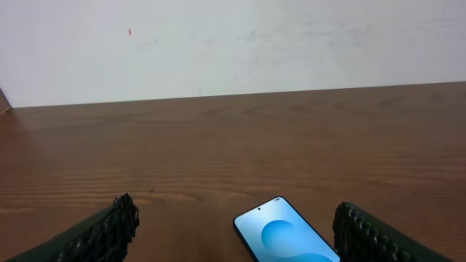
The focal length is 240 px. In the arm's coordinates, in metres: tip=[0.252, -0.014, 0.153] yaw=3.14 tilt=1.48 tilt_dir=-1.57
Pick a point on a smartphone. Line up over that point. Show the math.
Smartphone: pixel (280, 239)
Going straight down, the gripper lands: below the image
Gap right in the image ≈ 0.044 m
Gap up in the image ≈ 0.093 m
Image right, in the arm's axes = (cos(yaw), sin(yaw)) = (cos(3.14), sin(3.14)) = (-1.000, 0.002)
Image up, in the arm's axes = (-sin(yaw), cos(yaw)) = (-0.002, -1.000)
Move = gap right * image right + gap up * image up = 0.044 * (-1.000, 0.002) + 0.093 * (-0.002, -1.000) = (-0.044, -0.093) m
Goal = tip + move = (0.252, -0.014) + (-0.044, -0.093) = (0.208, -0.107) m
Distance to move = sqrt((-0.044)^2 + (-0.093)^2) = 0.103 m
Lined up already (within 0.02 m)? 0.103 >= 0.02, so no
